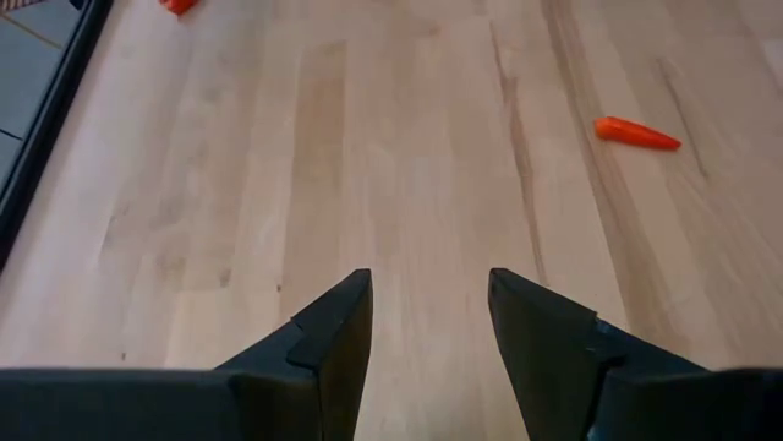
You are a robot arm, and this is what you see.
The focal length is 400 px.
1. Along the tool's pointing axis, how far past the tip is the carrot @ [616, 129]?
19.0cm in the pointing direction.
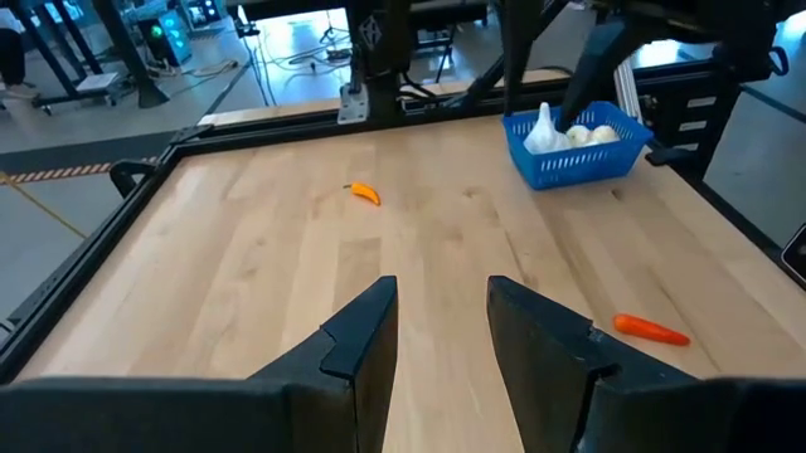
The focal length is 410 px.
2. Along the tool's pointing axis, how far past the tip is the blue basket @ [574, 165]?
38.7cm in the pointing direction.
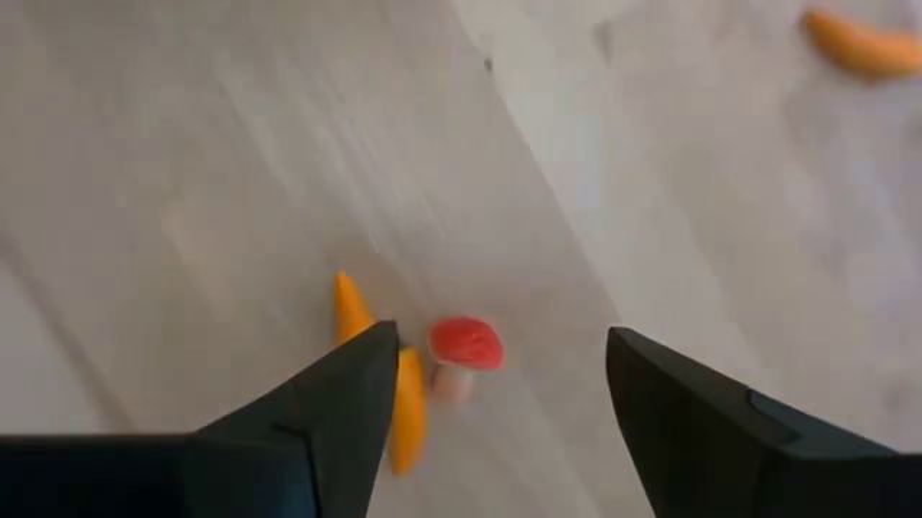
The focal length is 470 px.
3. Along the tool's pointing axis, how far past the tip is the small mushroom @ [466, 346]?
5.1cm in the pointing direction.
